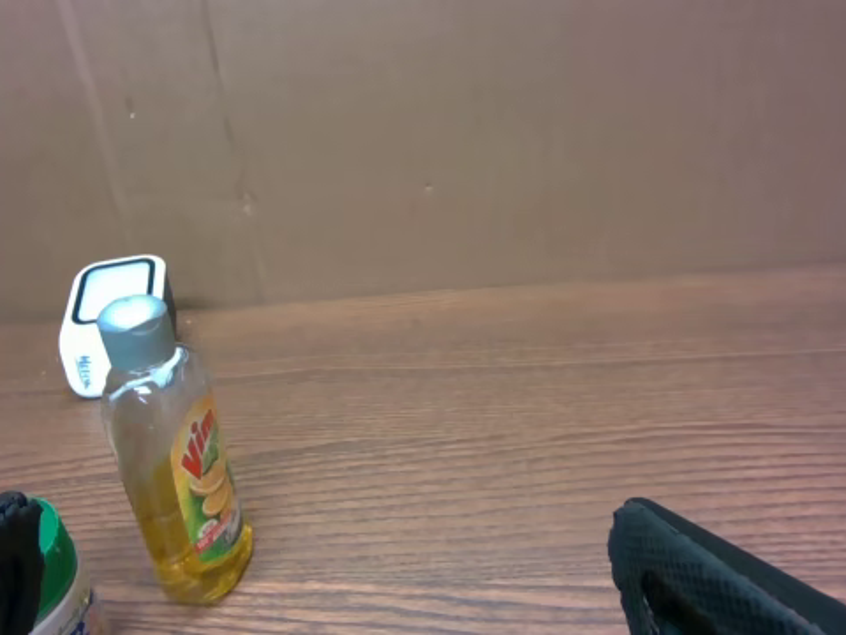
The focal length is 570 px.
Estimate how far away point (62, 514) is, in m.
0.38
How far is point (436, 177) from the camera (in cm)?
56.9
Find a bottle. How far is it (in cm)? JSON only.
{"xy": [157, 403], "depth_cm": 25.8}
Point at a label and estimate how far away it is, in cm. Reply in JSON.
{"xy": [208, 505], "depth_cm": 28.5}
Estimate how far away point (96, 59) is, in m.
0.56
